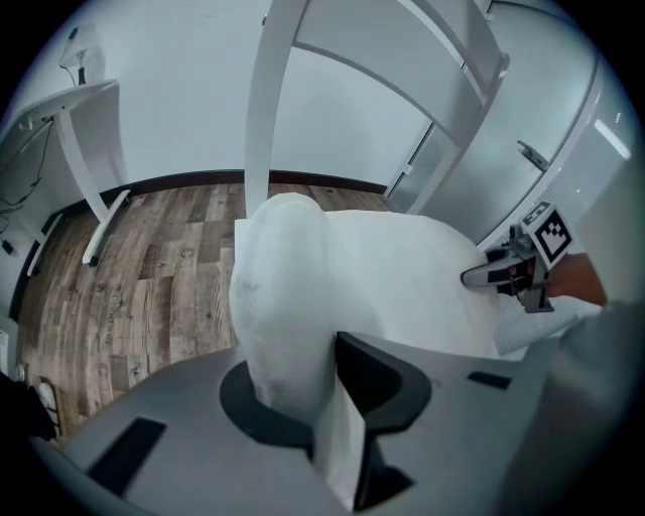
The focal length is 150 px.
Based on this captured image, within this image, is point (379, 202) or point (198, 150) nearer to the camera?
point (198, 150)

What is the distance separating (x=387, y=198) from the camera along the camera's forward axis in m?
1.484

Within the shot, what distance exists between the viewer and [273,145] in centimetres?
84.6

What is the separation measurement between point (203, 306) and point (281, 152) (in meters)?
1.014

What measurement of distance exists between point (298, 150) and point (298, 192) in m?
0.302

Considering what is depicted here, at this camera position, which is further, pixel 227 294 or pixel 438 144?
pixel 438 144

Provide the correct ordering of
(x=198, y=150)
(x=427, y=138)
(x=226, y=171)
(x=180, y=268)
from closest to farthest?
(x=180, y=268) → (x=198, y=150) → (x=226, y=171) → (x=427, y=138)

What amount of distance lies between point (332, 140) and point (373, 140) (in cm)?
34.6

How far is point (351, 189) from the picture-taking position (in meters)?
1.332

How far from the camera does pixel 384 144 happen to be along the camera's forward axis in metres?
1.035

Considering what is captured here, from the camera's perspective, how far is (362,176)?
1264 millimetres

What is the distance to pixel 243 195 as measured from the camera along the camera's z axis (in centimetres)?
89.0

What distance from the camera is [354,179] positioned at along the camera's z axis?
4.127 feet

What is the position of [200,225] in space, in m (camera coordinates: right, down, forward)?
(-0.644, -0.168, 0.668)

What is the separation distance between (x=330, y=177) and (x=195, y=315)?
1.256 m

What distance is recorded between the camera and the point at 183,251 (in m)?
0.561

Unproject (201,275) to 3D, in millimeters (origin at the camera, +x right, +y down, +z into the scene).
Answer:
(-502, 77, 531)

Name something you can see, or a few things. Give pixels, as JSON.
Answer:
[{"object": "white table leg", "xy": [86, 172]}]
